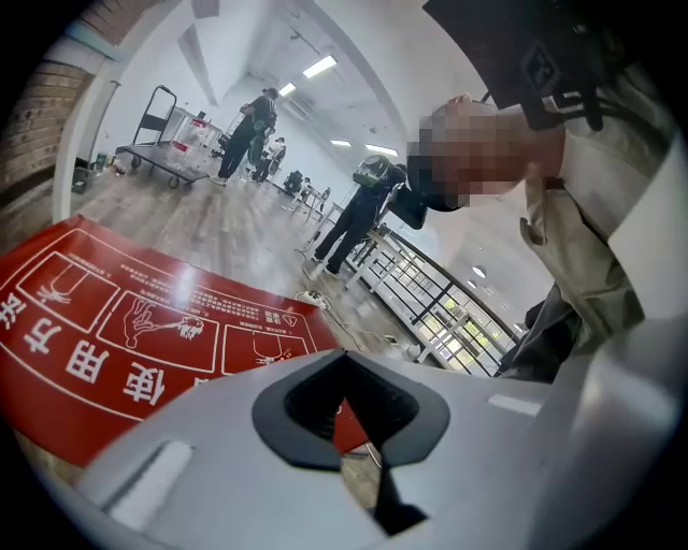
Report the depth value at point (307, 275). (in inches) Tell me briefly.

The estimated depth of point (307, 275) from the camera is 64.4 in.

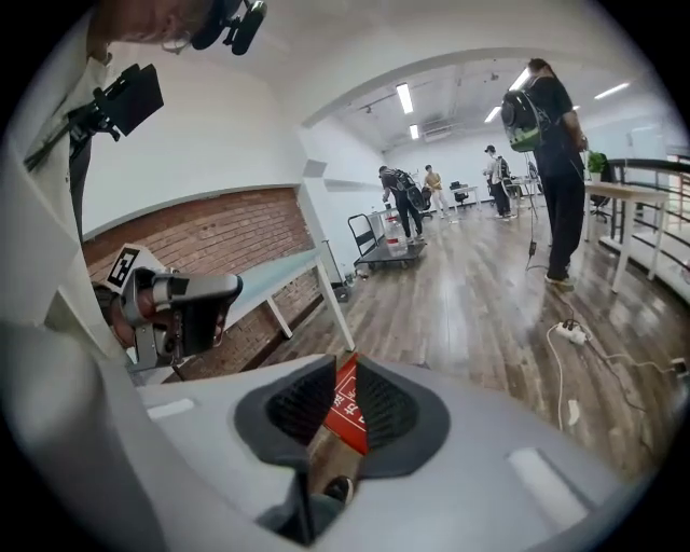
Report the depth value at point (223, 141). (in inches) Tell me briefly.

The estimated depth of point (223, 141) from the camera is 39.6 in.

